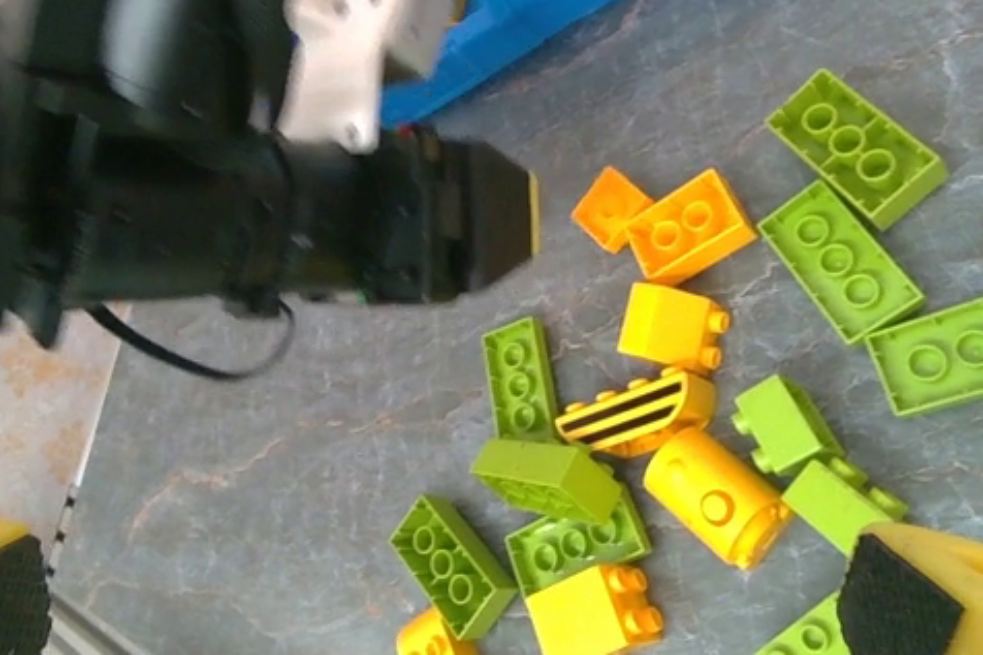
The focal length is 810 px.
[request] The gripper needs to line up with the orange block at <694, 226>; what side-to-side move does that take in cm?
[reply] 11.3 right
[request] Should you shift left or right to be lined up with the lime green brick at <552, 480>?
[reply] right
[request] What's the approach-axis offset to the lime green brick at <552, 480> from the fingertips in cm? Leave out the unit.
[reply] 18.7
[request] What's the remaining forward stroke to the orange block at <694, 226> in cm? Leave out the unit.
[reply] 26.0
[request] Are my finger tips less than 10 cm off from the lime green lego at <882, 170>? (Y/N)
[reply] N.
